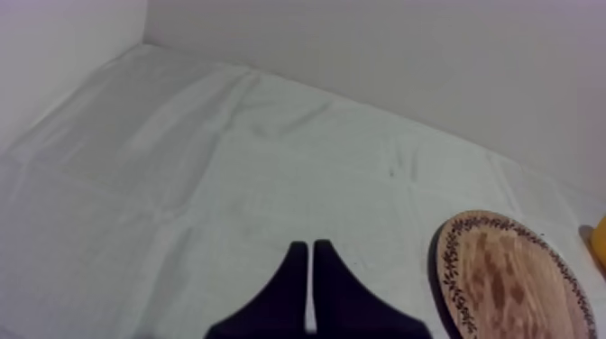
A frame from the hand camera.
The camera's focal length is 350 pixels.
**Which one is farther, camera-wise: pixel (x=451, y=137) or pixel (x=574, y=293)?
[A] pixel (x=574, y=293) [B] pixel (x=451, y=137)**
[B]

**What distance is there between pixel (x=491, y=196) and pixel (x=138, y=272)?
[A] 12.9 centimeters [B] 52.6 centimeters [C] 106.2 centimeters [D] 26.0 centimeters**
[B]

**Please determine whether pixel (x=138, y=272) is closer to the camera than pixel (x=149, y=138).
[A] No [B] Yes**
[B]

